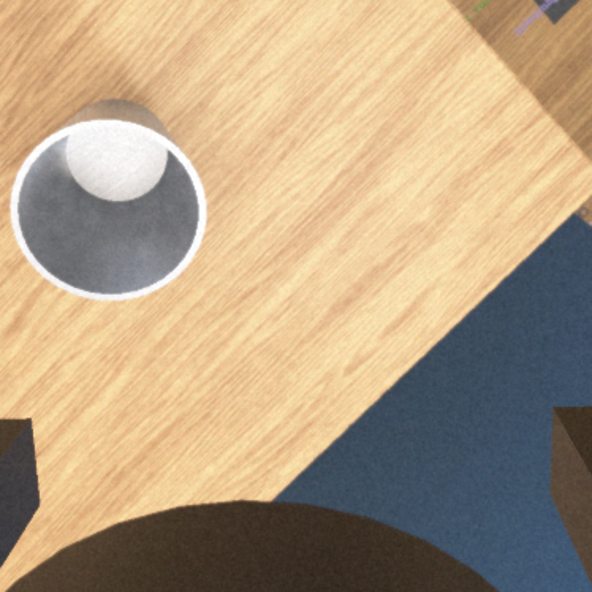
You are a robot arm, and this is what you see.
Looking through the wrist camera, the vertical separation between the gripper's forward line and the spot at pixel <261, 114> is 1 inch up.
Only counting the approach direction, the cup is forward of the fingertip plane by 15 inches.
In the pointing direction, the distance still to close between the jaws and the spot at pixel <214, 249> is 16 inches.
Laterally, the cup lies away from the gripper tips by 5 inches left.
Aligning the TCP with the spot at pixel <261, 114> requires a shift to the left.
